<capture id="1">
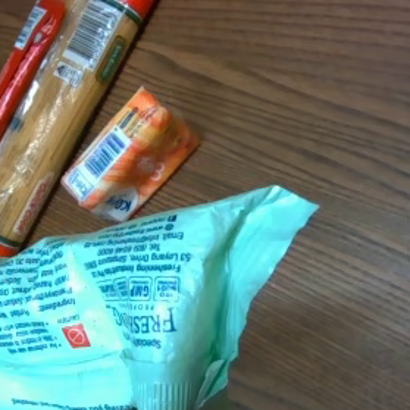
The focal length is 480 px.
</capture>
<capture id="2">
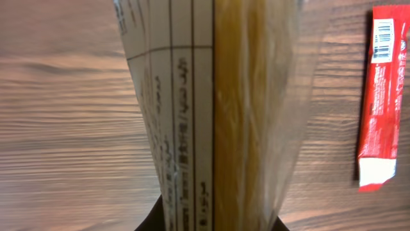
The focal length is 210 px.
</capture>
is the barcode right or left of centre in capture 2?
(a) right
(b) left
a
